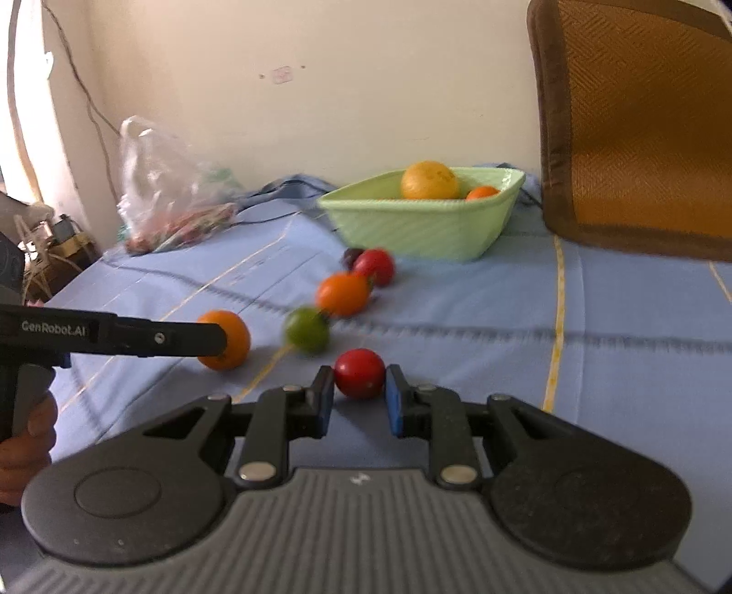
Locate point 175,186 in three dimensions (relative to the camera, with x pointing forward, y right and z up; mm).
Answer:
(479, -292, 175)

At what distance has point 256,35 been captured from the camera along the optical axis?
400 millimetres

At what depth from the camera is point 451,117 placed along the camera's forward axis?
0.376 metres

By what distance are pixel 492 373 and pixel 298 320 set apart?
111 millimetres

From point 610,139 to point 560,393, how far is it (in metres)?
0.326

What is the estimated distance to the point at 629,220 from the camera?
10.38 inches

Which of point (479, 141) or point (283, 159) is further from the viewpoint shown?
point (283, 159)

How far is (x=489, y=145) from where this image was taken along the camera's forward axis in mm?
376

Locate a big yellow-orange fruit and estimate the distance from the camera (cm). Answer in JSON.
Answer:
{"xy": [429, 180], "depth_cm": 34.4}

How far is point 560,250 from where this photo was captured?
10.03 inches

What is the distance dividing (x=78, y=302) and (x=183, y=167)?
27.4cm

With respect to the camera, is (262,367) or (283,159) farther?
(283,159)

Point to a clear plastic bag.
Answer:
(169, 192)

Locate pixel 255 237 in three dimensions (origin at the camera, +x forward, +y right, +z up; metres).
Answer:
(0.431, -0.132, 0.075)

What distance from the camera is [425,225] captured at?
0.840 ft

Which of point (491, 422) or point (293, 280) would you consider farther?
point (293, 280)

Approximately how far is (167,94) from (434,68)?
52.2 centimetres

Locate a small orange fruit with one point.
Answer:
[482,193]

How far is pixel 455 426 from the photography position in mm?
76

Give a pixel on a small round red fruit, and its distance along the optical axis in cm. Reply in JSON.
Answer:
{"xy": [359, 373], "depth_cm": 14.1}

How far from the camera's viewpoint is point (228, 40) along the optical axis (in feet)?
1.372
